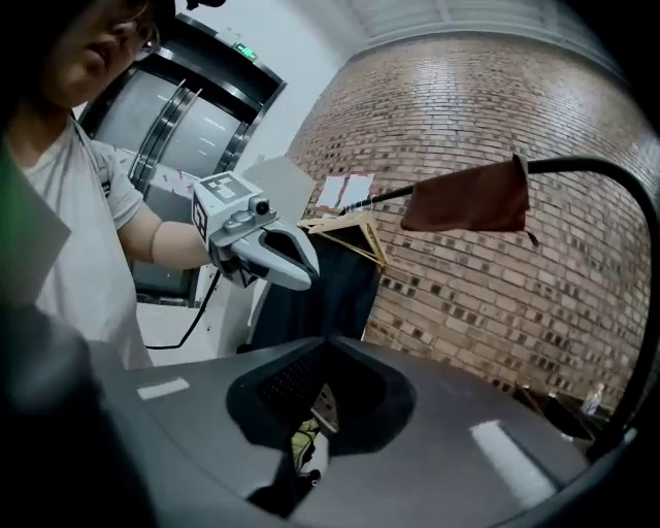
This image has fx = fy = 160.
need distance the spot at pixel (383, 136) to the spot at pixel (421, 353)
(in cm) Answer in a sentence.
=> The spot at pixel (383, 136) and the spot at pixel (421, 353) are 152.9 cm apart.
need distance the spot at pixel (253, 161) to the spot at pixel (259, 240)
(in cm) Answer in a sentence.
=> The spot at pixel (253, 161) and the spot at pixel (259, 240) are 214.4 cm apart.
need distance the spot at pixel (342, 288) to the spot at pixel (319, 234)
(in cm) Answer in a sentence.
=> The spot at pixel (342, 288) and the spot at pixel (319, 234) are 24.0 cm apart.
Say how much deeper the spot at pixel (211, 342) sits than the spot at pixel (319, 234). (in cm) Answer in a sentence.
=> The spot at pixel (211, 342) is more remote from the camera than the spot at pixel (319, 234) by 64.8 cm.
For this photo, is the spot at pixel (421, 353) or the spot at pixel (383, 136) closer to the camera? Answer in a sentence.
=> Between the spot at pixel (421, 353) and the spot at pixel (383, 136), the one closer to the camera is the spot at pixel (421, 353).
does the spot at pixel (253, 161) exceed 94 cm in distance from the camera
=> Yes.
Measure how much further back the spot at pixel (342, 288) is relative to the spot at pixel (259, 240). (in cm) Answer in a sentence.
=> The spot at pixel (342, 288) sits deeper in the scene than the spot at pixel (259, 240), by 45.7 cm.
